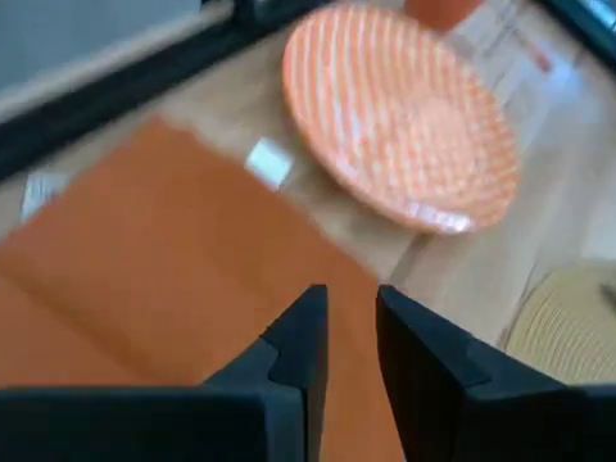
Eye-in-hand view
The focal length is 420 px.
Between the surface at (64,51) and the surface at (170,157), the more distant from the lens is the surface at (64,51).
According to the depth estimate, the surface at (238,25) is 30 cm from the camera.
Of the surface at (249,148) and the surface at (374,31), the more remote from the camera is the surface at (374,31).
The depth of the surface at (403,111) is 34 cm.
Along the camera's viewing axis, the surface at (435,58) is 38 cm out.
